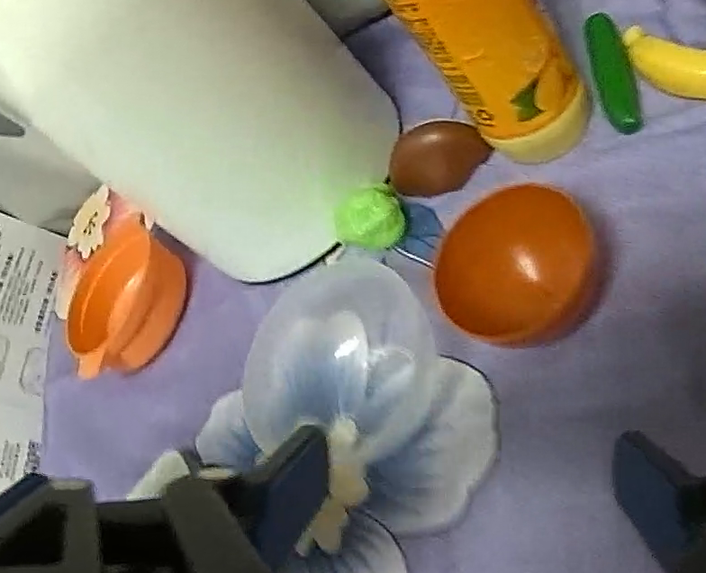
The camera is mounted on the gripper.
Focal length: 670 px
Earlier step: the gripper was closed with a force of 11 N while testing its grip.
Operator: what is distance of point 425,434 to the camera
Use a full sentence.
Robot: Along the camera's viewing axis, point 425,434 is 27 centimetres out.
Operator: hey which is further back, point 344,104 or point 610,119
Use a full sentence.
Robot: Of point 344,104 and point 610,119, the one with the larger depth is point 344,104.
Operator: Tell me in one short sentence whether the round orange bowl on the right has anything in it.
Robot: The round orange bowl looks empty.
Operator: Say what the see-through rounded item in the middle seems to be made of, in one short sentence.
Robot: It seems to be made of clear plastic.
Operator: Guess how far the orange bowl located at 516,264 is from the lens. Use a full sentence.
Robot: Along the camera's viewing axis, the orange bowl located at 516,264 is 26 centimetres out.
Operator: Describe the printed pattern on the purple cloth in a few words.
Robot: Large pale blue and white flowers
Operator: How far off is the orange bowl located at 516,264 from point 222,46? Use a full sentence.
Robot: A straight line from point 222,46 to the orange bowl located at 516,264 would be 16 centimetres long.
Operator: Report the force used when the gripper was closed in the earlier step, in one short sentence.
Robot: The gripper was closed with a force of 11 N.
